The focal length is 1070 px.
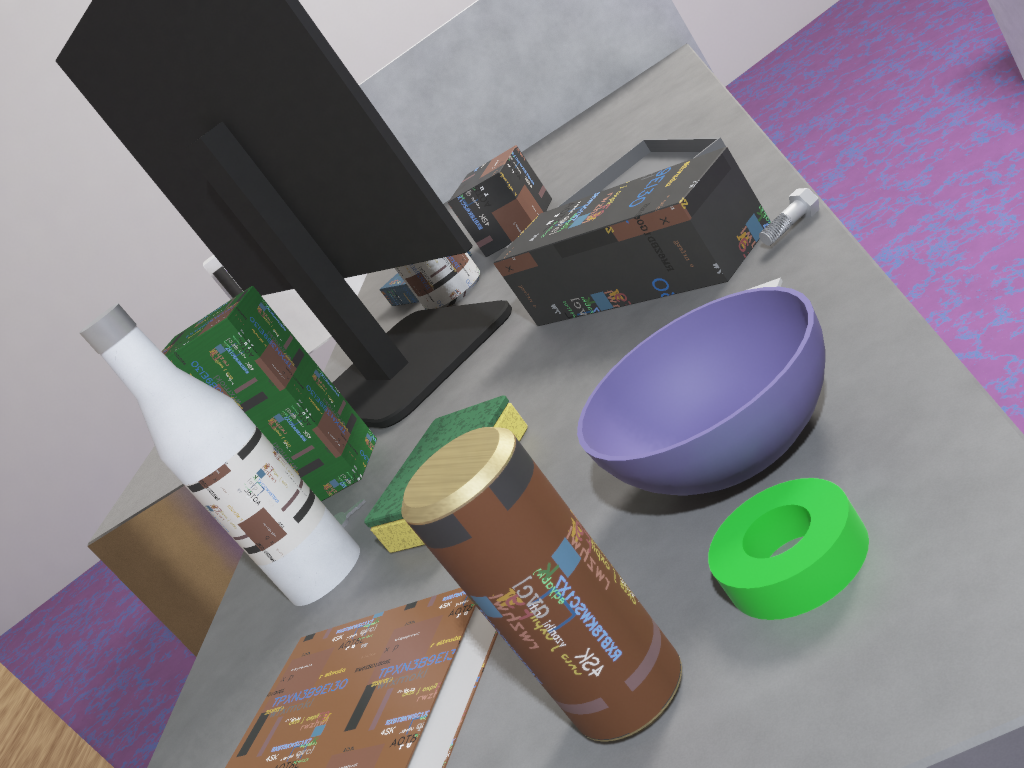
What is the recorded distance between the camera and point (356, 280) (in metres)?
2.492

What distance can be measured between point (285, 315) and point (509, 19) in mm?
1177

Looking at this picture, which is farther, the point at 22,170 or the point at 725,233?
the point at 22,170

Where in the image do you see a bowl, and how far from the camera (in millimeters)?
[706, 390], 601 millimeters

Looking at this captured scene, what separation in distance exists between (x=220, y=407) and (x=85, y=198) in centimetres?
358.9

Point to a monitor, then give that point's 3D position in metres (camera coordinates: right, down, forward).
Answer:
(282,174), at (-0.195, -0.178, 0.905)

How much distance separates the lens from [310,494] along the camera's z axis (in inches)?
28.54

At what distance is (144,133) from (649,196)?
1.860ft

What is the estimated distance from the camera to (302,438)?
0.843 m

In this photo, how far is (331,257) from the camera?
0.958 metres

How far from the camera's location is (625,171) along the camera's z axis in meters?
1.120

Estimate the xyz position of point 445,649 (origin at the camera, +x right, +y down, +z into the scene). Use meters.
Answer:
(-0.033, 0.132, 0.530)

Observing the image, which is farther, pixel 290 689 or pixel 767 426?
pixel 290 689

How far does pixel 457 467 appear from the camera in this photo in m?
0.404

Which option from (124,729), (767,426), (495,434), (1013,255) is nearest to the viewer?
(495,434)

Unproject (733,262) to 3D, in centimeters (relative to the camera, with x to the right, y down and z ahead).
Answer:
(15.5, -8.5, 74.8)

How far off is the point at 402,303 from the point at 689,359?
2.213 feet

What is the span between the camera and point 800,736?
1.258ft

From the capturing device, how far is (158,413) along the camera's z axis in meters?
0.674
